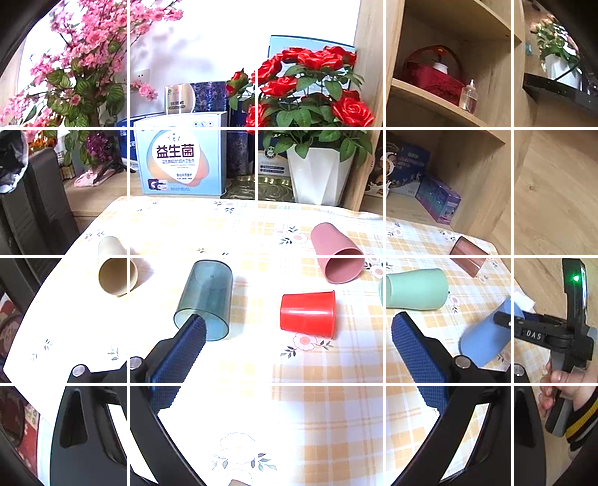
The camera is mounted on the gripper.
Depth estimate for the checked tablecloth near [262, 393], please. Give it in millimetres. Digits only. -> 222
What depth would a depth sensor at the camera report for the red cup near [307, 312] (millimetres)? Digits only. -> 263
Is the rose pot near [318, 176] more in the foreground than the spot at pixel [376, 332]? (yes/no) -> No
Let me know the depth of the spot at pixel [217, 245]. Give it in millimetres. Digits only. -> 409
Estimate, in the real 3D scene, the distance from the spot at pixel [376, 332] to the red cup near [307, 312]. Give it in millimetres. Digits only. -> 122
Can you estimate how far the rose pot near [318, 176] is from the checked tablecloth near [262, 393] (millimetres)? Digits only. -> 443
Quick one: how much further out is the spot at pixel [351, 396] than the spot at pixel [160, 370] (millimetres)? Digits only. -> 164
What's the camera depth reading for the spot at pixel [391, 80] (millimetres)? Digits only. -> 349
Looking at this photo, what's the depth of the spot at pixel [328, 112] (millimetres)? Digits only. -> 375
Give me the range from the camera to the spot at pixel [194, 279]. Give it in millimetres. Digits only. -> 264
